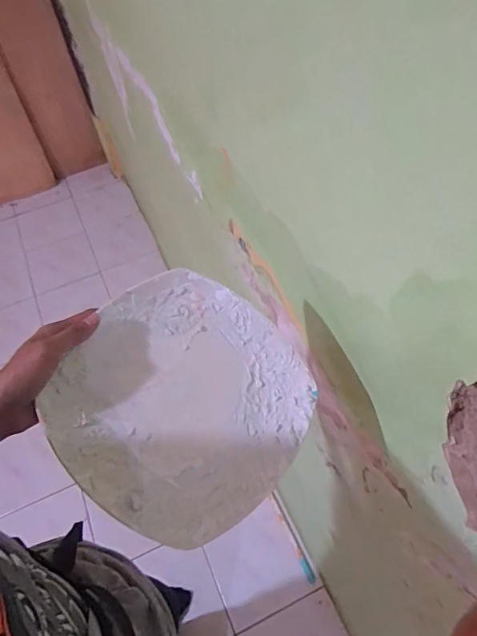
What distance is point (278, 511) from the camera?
142.3 centimetres

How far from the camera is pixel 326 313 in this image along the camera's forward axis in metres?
0.556

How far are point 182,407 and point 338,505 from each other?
2.047ft

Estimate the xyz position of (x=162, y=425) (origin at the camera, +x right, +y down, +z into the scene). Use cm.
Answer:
(-7.4, 10.5, 45.0)

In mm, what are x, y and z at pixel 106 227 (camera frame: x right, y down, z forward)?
(-652, -450, 2287)

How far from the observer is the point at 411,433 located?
488mm

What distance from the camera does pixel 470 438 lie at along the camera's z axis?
0.375m

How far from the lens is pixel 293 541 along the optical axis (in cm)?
137.2

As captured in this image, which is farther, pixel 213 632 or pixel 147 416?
pixel 213 632

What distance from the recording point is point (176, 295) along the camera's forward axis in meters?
0.484

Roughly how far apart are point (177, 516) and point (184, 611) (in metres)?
1.081

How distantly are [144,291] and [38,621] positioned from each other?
291 mm

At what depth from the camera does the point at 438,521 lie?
18.87 inches

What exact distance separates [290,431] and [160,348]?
15.6 cm

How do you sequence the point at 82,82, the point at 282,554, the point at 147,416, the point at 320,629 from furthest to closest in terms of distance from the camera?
the point at 82,82 > the point at 282,554 > the point at 320,629 > the point at 147,416

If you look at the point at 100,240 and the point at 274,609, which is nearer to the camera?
the point at 274,609

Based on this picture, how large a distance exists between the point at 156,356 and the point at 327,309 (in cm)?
21.1

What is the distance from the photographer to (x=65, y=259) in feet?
7.680

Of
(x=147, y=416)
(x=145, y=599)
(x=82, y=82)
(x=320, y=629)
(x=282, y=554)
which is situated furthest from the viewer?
(x=82, y=82)

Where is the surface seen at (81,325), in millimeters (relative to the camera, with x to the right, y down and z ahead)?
(-147, 7, 433)

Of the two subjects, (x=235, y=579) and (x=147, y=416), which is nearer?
(x=147, y=416)

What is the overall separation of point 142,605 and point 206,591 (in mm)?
919

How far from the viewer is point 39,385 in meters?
0.412
